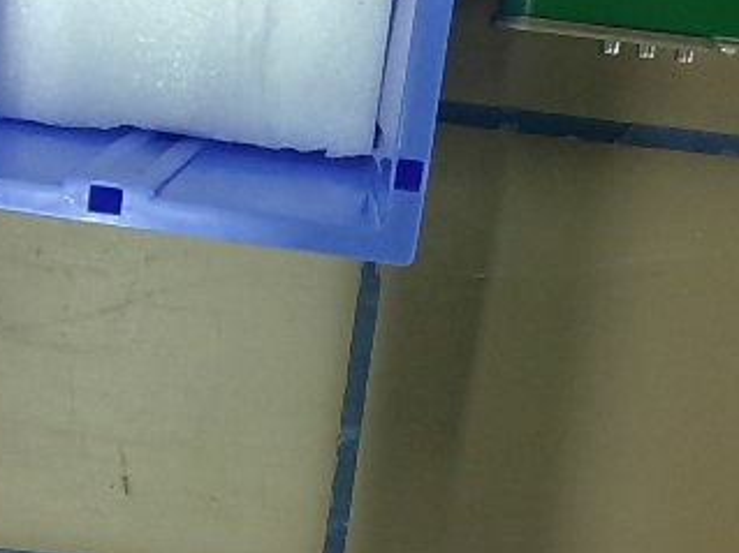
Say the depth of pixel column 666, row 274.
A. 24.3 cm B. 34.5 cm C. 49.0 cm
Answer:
C. 49.0 cm
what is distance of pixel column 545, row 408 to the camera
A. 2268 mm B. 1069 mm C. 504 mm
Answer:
C. 504 mm
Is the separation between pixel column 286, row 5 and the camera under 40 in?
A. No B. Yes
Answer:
B. Yes
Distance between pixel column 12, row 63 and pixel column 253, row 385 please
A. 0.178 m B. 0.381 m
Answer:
A. 0.178 m
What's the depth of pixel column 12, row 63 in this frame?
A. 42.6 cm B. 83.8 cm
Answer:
A. 42.6 cm
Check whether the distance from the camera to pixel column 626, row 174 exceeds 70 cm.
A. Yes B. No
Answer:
B. No
